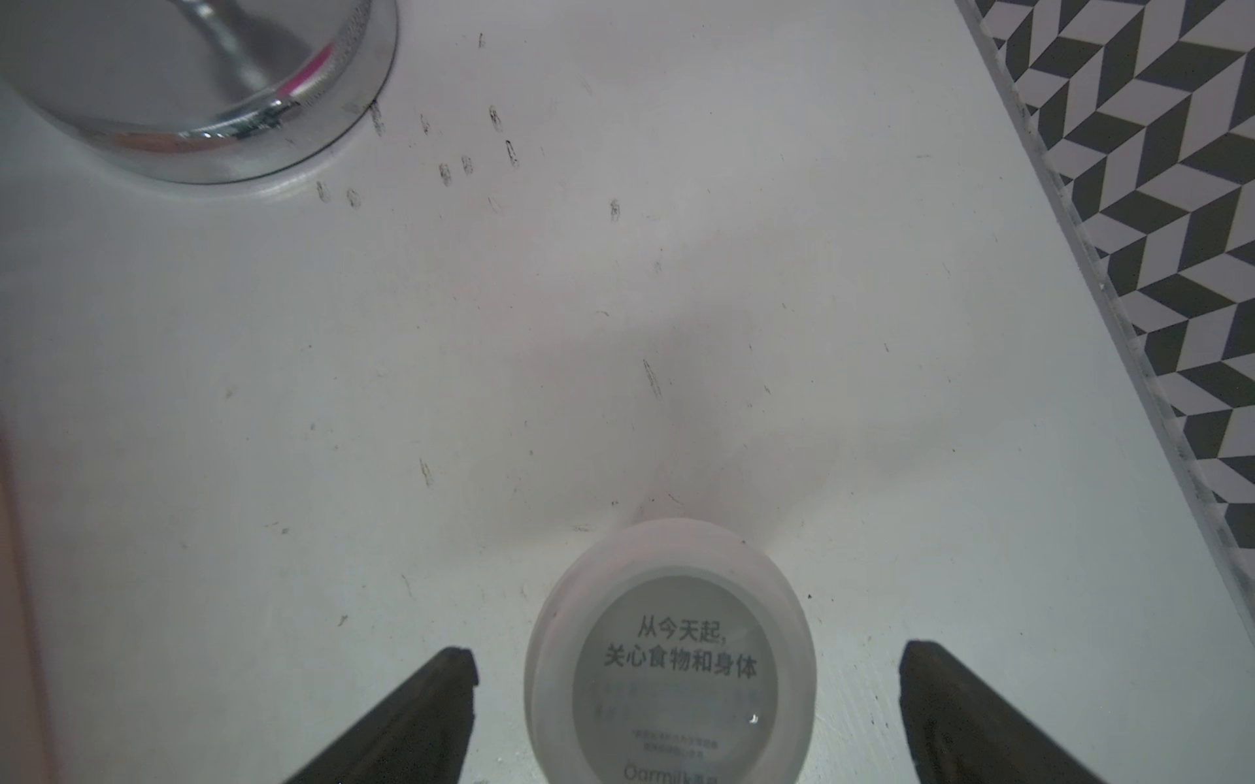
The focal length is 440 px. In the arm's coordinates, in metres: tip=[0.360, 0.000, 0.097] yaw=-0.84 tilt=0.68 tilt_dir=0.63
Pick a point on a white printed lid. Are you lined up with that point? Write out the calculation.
White printed lid: pixel (669, 678)
Where the gripper would land if it went straight down: (669, 641)
Error right in the image ~ 0.000 m
Error up in the image ~ -0.008 m
Image right, in the arm's axes = (cos(yaw), sin(yaw)) = (cos(-0.84), sin(-0.84)) = (0.667, -0.745)
Image up, in the arm's axes = (-sin(yaw), cos(yaw)) = (0.745, 0.667)
Move = error right * image right + error up * image up = 0.000 * (0.667, -0.745) + (-0.008) * (0.745, 0.667) = (-0.006, -0.005) m
New position = tip + move = (0.360, 0.000) + (-0.006, -0.005) = (0.354, -0.005) m
Length of the move = sqrt((-0.006)**2 + (-0.005)**2) = 0.008 m
Lined up (within 0.02 m)? 0.008 < 0.02, so yes
